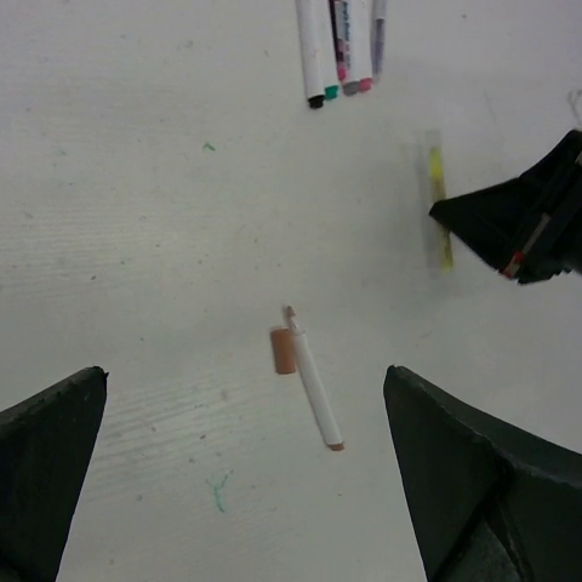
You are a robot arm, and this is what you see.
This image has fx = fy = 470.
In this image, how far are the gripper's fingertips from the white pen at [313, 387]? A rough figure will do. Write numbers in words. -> Eight inches
